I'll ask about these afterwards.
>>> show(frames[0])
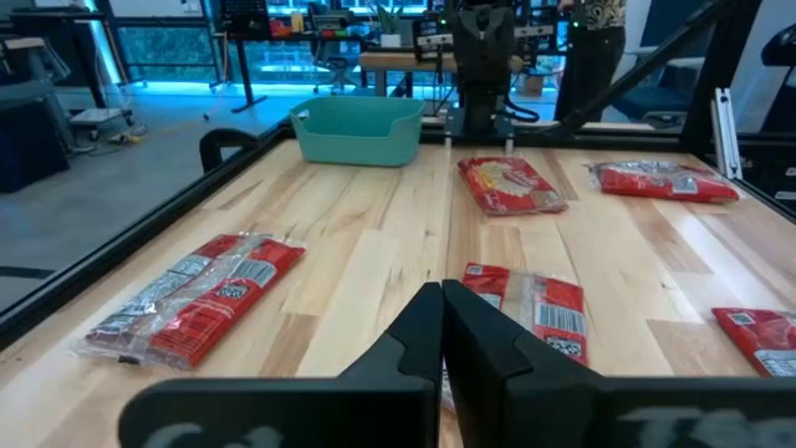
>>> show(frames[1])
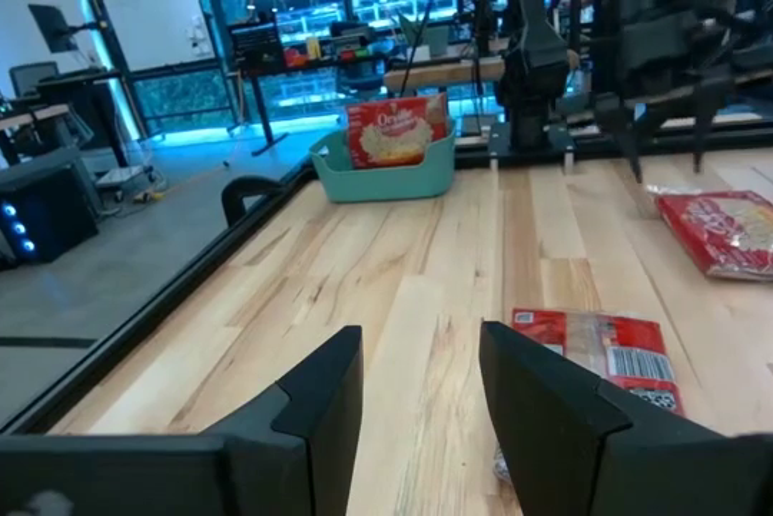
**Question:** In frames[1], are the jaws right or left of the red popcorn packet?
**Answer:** Left.

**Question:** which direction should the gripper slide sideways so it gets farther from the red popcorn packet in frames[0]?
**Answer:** Left.

